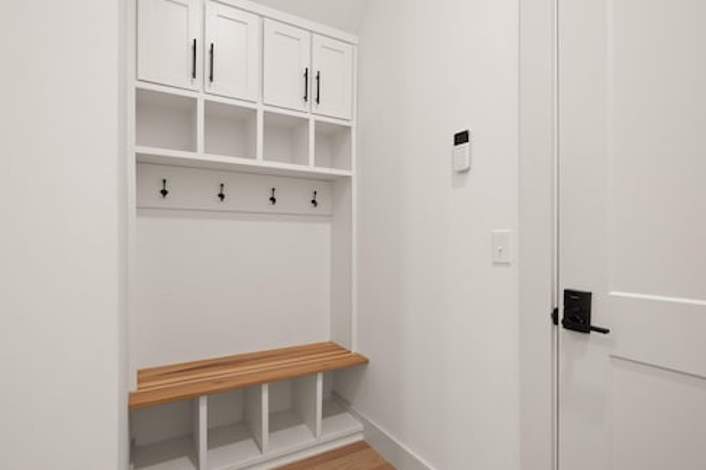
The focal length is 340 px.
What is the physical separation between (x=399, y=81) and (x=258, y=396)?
5.88 feet

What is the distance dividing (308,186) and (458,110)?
111 centimetres

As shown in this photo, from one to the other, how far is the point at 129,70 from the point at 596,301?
6.58 feet

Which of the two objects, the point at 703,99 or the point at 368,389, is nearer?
the point at 703,99

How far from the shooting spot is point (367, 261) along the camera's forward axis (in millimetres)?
2027

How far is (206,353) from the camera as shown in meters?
1.95

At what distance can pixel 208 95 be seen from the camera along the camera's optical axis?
1.71 m

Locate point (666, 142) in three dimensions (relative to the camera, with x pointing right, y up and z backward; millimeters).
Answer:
(814, 238, -918)

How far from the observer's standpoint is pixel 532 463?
116 cm

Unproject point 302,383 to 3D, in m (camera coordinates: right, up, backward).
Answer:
(-0.31, -0.89, -2.03)

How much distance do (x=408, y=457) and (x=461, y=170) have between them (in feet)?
4.56

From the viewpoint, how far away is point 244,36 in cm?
179

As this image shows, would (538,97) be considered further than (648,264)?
Yes

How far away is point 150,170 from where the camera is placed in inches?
71.1

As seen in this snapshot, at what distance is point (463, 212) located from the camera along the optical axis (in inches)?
56.9

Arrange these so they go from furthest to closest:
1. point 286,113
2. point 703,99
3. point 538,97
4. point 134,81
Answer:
point 286,113, point 134,81, point 538,97, point 703,99

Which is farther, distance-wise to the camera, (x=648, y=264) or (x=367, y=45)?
(x=367, y=45)

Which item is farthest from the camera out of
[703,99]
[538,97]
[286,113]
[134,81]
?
[286,113]

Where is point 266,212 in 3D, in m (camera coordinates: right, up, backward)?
(-0.55, 0.14, -2.14)

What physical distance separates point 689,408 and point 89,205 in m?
1.70

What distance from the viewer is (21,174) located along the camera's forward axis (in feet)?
3.02

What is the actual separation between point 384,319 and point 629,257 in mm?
1143

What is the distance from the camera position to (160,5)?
159 centimetres
